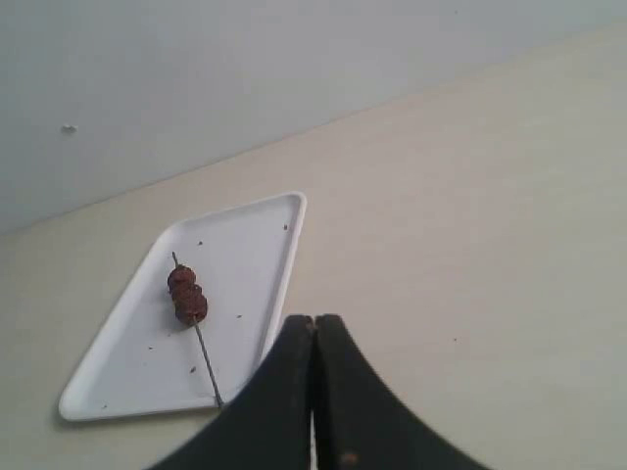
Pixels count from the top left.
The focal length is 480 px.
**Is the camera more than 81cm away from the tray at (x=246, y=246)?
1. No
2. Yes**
1

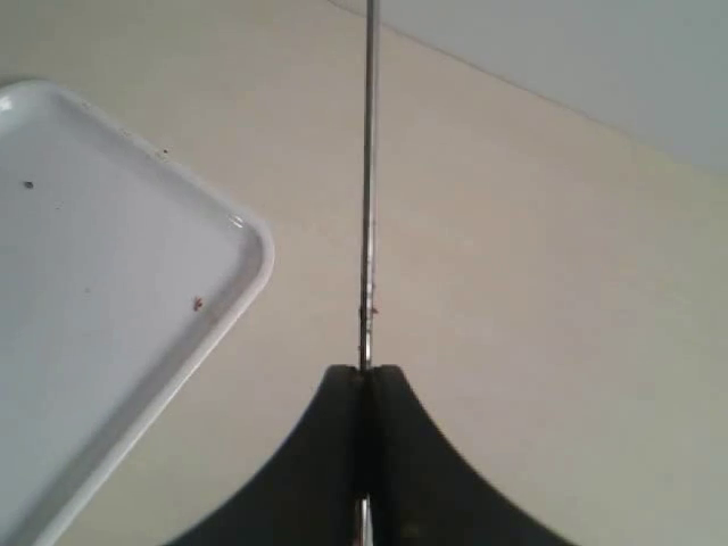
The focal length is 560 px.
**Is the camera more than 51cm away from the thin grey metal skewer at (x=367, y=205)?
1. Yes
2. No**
2

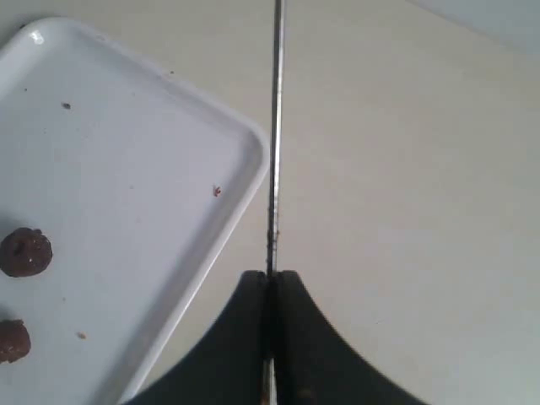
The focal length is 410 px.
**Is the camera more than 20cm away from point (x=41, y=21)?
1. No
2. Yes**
2

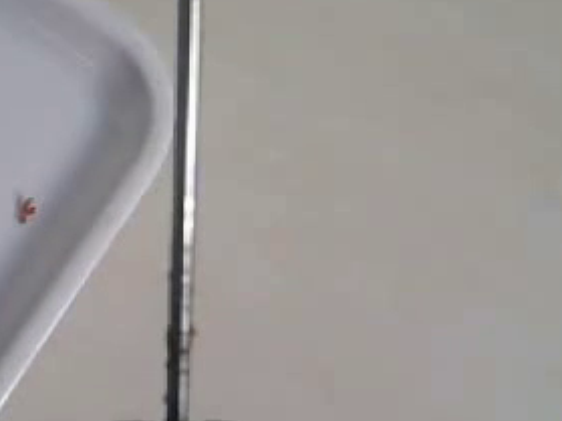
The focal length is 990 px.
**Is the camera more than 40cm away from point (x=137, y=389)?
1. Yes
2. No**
2

